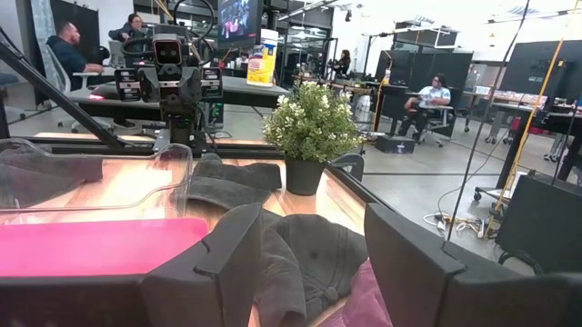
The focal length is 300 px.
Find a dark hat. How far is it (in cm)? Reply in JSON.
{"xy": [229, 185], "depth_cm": 51.9}
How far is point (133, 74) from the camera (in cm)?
51.7
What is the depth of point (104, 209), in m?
0.458
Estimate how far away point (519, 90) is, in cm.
191.5
